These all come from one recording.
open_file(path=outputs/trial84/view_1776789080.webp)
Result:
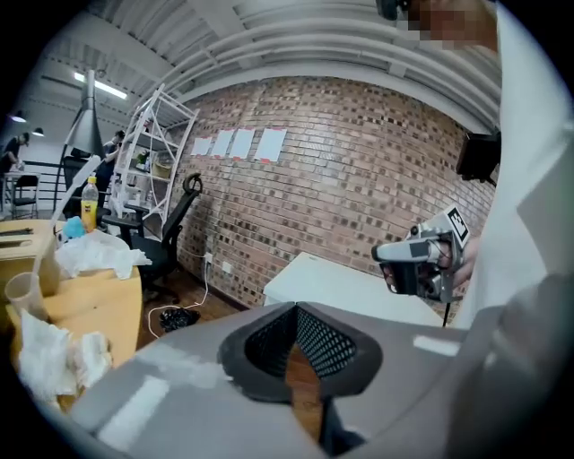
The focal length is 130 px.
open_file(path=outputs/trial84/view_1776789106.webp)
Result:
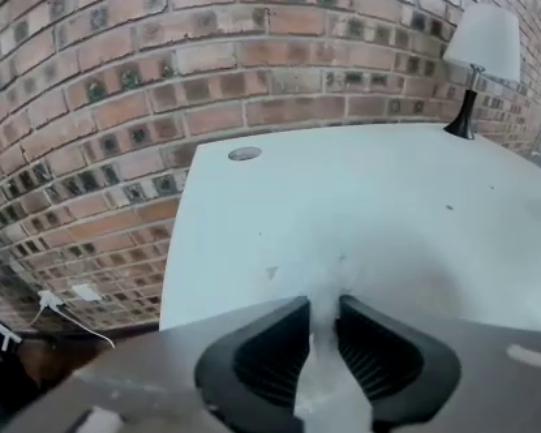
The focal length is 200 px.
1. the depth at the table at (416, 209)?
18.7cm
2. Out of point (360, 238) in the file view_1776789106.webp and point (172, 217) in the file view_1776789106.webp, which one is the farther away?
Point (172, 217) in the file view_1776789106.webp
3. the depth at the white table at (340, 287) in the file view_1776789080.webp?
52.7cm
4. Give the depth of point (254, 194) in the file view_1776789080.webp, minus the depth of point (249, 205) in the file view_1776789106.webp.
82.5cm
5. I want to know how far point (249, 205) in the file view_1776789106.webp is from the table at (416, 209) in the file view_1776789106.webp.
19.6cm
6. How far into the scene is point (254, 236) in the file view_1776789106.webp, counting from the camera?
19.3cm
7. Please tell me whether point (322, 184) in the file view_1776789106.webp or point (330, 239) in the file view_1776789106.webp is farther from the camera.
Point (322, 184) in the file view_1776789106.webp
